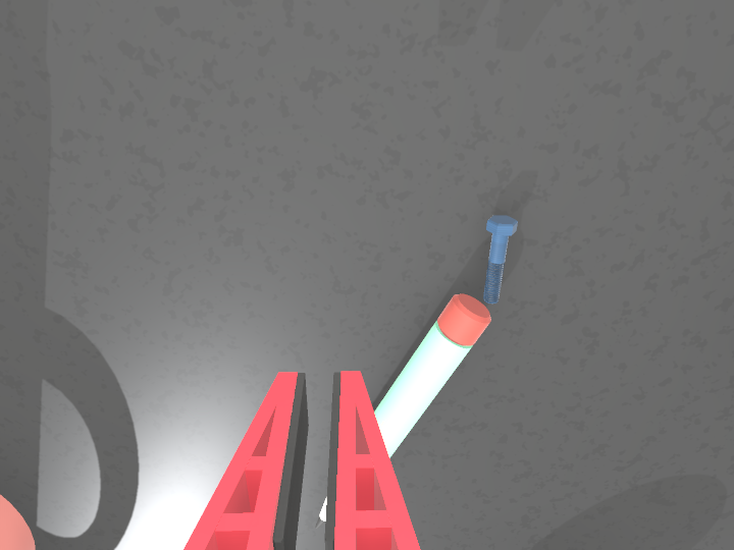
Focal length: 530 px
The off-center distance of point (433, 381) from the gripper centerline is one inch right.
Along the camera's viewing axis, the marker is five inches out.
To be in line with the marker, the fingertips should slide one inch right.
